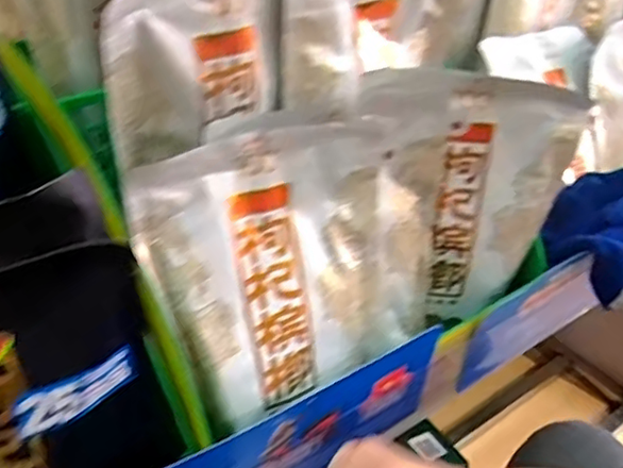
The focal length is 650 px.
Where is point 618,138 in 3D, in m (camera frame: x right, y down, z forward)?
(0.290, -0.090, 0.611)

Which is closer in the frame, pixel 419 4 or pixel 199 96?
pixel 199 96

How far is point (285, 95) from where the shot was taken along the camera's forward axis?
1.371ft

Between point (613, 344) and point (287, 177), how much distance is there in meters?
1.000

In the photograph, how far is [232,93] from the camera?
393mm

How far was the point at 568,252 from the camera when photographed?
0.504 metres

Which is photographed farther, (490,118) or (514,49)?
(514,49)

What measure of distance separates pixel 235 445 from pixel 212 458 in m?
0.015

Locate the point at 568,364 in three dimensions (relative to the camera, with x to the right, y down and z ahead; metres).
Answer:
(0.479, 0.243, 1.206)

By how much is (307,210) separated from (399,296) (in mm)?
109

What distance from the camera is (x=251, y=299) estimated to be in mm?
391

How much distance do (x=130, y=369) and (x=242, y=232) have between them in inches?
4.30

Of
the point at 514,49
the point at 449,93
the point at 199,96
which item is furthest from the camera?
the point at 514,49

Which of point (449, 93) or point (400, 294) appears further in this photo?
point (400, 294)

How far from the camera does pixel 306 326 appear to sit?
1.354 ft

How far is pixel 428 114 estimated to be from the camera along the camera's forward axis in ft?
1.362

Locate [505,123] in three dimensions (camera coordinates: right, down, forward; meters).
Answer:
(0.132, -0.075, 0.441)

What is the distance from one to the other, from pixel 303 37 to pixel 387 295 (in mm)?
184

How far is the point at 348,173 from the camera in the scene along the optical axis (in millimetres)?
409

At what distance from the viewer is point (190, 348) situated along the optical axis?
0.383 metres

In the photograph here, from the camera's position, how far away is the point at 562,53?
1.887ft

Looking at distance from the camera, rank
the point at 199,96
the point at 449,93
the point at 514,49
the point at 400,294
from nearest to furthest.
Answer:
the point at 199,96 < the point at 449,93 < the point at 400,294 < the point at 514,49

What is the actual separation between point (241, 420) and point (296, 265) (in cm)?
10.0
